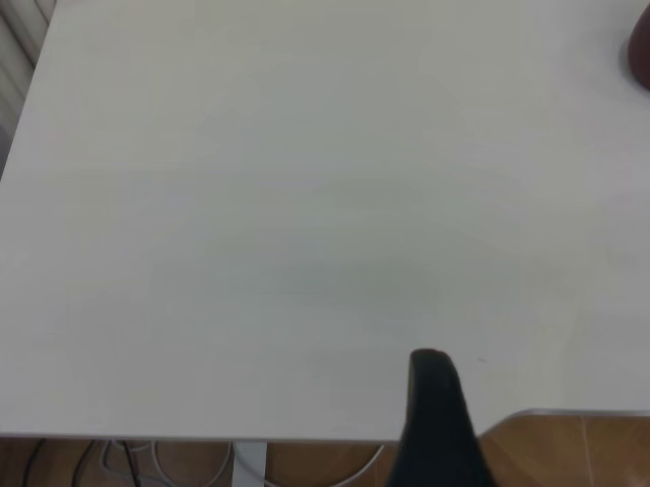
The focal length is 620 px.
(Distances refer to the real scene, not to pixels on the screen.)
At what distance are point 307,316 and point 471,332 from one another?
0.419 feet

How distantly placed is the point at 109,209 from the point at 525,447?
3.321 feet

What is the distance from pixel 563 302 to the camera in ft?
1.59

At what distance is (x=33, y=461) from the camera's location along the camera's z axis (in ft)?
4.47

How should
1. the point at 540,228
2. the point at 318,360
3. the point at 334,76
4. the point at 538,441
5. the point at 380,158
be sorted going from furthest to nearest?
the point at 538,441
the point at 334,76
the point at 380,158
the point at 540,228
the point at 318,360

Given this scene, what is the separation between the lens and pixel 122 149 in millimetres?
572

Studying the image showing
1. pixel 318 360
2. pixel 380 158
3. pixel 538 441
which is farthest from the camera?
pixel 538 441

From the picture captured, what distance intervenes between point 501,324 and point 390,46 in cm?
30.1

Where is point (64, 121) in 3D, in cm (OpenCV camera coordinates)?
(-25.1, -12.2, 59.0)

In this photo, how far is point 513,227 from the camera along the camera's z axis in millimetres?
518

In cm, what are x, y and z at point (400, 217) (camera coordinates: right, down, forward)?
(5.8, -2.8, 52.7)

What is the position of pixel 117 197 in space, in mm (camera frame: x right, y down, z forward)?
(-188, -47, 548)

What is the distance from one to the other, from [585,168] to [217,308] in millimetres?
334

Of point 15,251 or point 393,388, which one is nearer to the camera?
point 393,388

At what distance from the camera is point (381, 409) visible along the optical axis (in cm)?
10.1

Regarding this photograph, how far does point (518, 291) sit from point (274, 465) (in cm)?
95.1

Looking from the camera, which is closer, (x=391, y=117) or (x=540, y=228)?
(x=540, y=228)

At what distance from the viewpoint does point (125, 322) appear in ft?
1.62

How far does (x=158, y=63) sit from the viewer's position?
0.62 m

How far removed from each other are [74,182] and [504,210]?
1.234 feet

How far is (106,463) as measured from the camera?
1351mm

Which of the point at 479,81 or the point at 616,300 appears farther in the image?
the point at 479,81

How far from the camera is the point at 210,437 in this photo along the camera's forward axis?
456 mm
